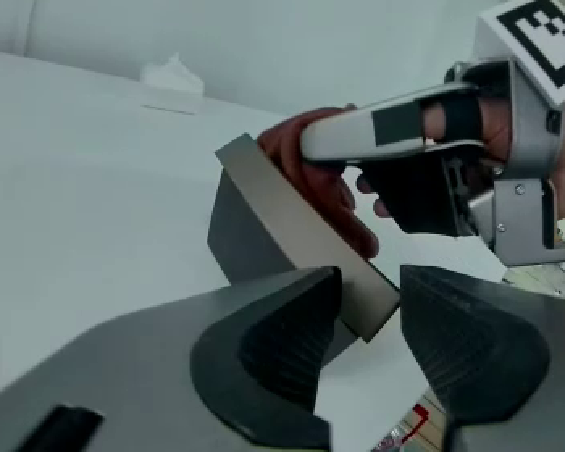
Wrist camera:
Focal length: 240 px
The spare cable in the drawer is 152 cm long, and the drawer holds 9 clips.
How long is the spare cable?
152 cm

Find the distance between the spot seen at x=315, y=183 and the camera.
148 millimeters

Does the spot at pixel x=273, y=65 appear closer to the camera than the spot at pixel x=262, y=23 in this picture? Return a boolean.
false

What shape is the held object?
A flat rectangular box

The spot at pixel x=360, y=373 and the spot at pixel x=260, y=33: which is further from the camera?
the spot at pixel x=260, y=33

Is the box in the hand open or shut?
The box looks shut.

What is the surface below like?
It is a plain, smooth white surface like a tabletop.

